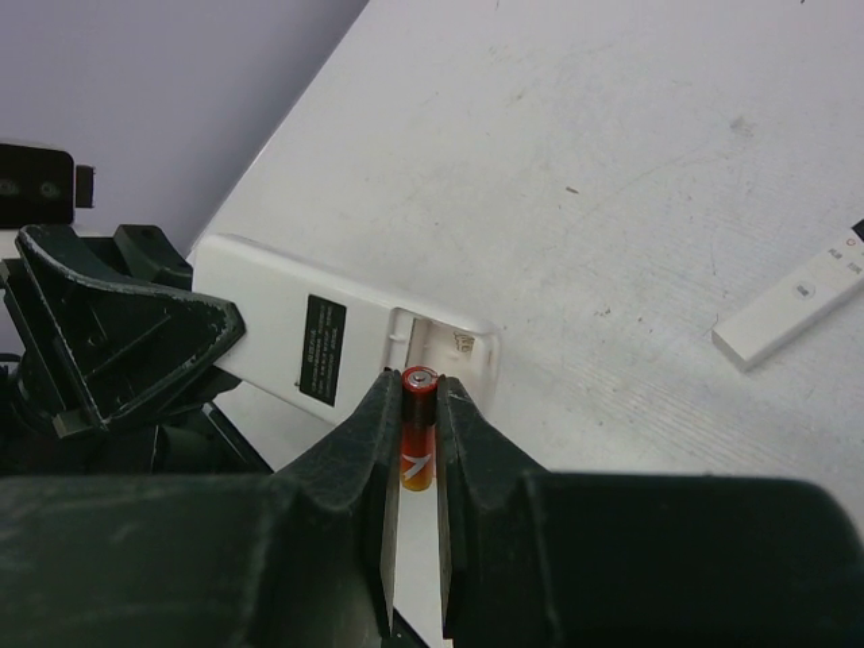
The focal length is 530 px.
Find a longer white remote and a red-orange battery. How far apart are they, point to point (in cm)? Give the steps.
Longer white remote: pixel (829, 277), depth ≈ 31.0 cm
Red-orange battery: pixel (419, 378), depth ≈ 14.2 cm
Gap in the image plane ≈ 24.3 cm
Depth gap = 31.0 - 14.2 = 16.8 cm
Distance = sqrt(gap in the image plane^2 + depth gap^2) = sqrt(24.3^2 + 16.8^2) = 29.5 cm
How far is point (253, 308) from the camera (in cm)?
20.2
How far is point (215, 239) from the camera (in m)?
0.21
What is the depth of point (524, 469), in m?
0.08
